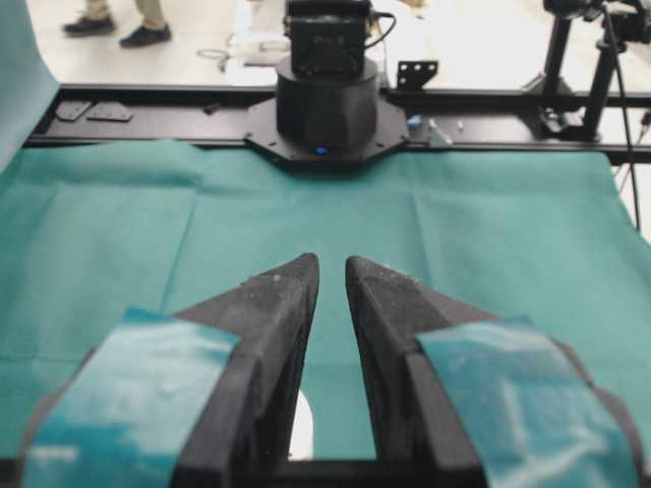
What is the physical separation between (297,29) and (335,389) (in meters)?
0.431

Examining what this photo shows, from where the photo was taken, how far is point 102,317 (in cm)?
54.2

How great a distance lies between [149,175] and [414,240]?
0.309m

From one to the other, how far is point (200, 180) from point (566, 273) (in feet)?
1.295

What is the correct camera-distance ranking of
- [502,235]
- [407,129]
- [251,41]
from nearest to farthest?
[502,235] < [407,129] < [251,41]

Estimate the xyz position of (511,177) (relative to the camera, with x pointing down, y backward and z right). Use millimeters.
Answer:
(-71, -743, 226)

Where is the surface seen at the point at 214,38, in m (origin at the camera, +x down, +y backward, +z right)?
(-0.848, -2.721, -0.421)

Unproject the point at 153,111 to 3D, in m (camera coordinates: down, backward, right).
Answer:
(-0.179, -0.905, -0.225)

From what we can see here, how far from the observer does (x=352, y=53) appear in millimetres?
743

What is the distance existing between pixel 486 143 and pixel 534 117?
13.4 centimetres

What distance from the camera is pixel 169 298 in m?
0.562

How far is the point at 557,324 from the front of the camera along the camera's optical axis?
21.08 inches

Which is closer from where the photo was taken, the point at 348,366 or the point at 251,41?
the point at 348,366

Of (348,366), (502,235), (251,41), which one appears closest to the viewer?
(348,366)

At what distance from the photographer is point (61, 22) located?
110.64 inches

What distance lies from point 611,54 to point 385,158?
0.311 meters

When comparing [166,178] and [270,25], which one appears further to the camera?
[270,25]

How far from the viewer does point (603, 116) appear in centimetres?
90.5

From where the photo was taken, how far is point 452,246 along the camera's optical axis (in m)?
0.633

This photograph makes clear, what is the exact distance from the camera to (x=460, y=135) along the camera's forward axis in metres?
0.840

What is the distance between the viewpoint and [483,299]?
56.5 cm

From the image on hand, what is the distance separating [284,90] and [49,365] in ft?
1.370

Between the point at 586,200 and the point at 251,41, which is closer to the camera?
the point at 586,200
